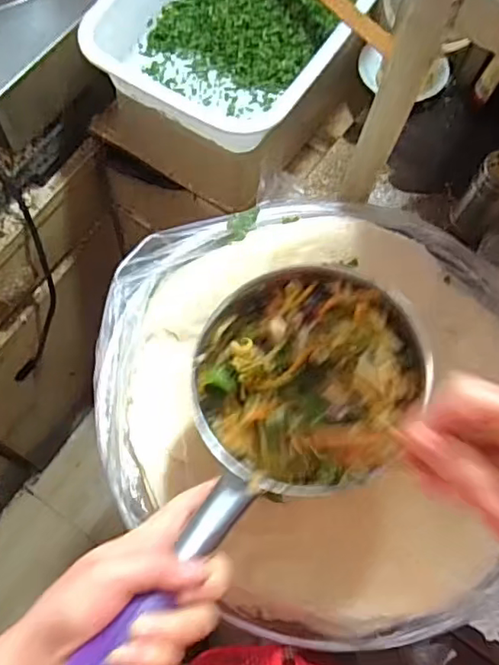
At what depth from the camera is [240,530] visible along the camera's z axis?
480 millimetres

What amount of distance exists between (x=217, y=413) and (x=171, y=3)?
0.548m

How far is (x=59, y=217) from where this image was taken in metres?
0.852

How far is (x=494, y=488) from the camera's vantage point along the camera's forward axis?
26.6 cm

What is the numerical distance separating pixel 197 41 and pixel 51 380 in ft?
2.159

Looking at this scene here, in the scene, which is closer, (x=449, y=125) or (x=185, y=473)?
(x=185, y=473)

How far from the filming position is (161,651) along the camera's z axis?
0.909ft

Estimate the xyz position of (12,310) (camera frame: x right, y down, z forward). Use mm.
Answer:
(-357, -32, 849)

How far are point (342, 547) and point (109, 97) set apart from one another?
2.075ft

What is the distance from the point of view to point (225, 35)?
72.3 cm

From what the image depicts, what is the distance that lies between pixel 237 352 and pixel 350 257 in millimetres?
181

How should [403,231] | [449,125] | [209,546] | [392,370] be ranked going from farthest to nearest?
[449,125] → [403,231] → [392,370] → [209,546]

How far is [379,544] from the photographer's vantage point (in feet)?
1.572

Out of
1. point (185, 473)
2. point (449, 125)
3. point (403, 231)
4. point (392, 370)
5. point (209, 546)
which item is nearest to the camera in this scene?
point (209, 546)

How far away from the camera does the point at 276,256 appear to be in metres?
0.561

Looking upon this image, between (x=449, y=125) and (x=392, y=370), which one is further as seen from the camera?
(x=449, y=125)

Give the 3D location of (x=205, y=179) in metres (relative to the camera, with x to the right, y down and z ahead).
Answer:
(-0.058, -0.192, 0.752)

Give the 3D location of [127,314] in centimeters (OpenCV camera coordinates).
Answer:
(-11.7, -1.6, 54.3)

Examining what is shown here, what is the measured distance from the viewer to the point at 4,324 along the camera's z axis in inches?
33.61

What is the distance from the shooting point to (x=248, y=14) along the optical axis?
0.723 m

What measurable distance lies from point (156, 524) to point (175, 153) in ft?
1.766

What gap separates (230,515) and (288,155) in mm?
546

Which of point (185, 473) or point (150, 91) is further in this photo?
point (150, 91)
